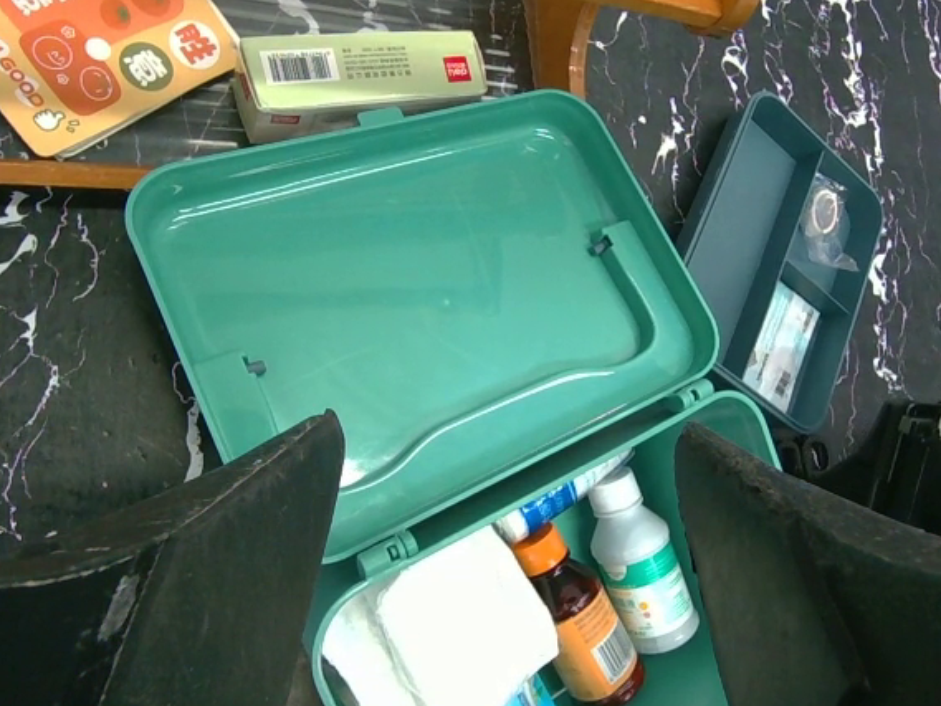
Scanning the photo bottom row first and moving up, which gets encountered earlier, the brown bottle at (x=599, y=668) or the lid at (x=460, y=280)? the brown bottle
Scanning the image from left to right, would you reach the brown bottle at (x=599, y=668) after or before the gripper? after
